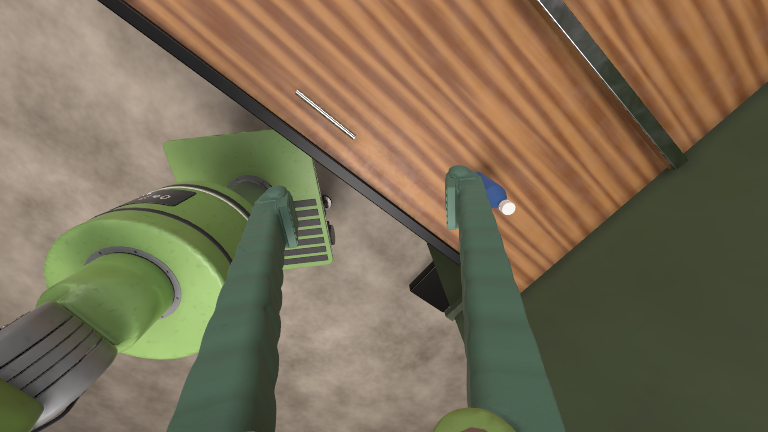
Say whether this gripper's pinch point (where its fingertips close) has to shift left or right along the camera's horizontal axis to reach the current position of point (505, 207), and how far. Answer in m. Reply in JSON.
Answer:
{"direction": "right", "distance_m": 0.280}

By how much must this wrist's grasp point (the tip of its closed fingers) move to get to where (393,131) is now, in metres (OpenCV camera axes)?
(0.037, -0.215, 0.537)

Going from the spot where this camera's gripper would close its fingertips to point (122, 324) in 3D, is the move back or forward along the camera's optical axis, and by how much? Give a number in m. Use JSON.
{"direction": "forward", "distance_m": 0.233}

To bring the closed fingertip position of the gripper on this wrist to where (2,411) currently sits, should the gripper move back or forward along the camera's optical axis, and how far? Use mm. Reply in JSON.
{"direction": "forward", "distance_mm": 76}

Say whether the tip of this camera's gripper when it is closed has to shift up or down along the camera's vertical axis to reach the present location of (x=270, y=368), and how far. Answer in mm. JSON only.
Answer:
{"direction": "down", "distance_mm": 65}

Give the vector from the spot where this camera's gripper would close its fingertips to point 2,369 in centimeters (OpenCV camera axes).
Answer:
(-44.2, 19.6, 10.5)

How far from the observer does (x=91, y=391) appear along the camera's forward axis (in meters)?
2.183

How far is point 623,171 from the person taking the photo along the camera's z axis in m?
0.840

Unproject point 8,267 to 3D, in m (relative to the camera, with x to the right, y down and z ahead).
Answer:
(-2.301, 0.316, 1.746)

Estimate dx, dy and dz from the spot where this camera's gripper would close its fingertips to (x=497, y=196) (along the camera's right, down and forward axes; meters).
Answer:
(0.277, -0.032, 0.434)

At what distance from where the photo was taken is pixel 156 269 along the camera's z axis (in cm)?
53.1

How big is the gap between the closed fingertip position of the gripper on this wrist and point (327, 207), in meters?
1.399

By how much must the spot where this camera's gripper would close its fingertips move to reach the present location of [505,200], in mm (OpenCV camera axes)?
(284, -22, 407)

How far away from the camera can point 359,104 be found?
74.0 cm

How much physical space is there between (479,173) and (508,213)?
0.201 meters

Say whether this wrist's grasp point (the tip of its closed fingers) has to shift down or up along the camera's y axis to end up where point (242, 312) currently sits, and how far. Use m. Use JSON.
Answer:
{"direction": "down", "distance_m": 0.046}

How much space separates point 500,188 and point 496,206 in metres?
0.051

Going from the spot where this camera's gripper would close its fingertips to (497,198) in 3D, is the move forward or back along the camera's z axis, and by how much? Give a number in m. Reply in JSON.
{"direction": "forward", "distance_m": 0.431}

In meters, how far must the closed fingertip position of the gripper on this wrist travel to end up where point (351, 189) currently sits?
1.425

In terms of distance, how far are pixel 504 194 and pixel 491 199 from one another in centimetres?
3.1
